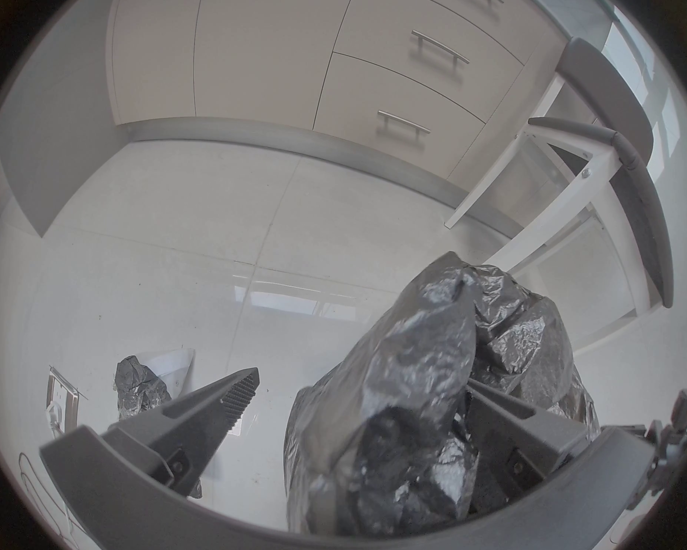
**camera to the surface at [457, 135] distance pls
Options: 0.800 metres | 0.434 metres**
0.434 metres

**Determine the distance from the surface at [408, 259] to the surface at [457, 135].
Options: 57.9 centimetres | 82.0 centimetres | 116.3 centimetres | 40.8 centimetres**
40.8 centimetres

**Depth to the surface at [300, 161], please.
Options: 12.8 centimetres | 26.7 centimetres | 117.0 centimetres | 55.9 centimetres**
55.9 centimetres

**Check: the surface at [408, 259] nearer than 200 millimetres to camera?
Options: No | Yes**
No

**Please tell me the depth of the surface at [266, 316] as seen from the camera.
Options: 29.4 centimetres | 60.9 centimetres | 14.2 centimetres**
29.4 centimetres

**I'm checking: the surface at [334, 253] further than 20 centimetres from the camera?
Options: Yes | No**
Yes

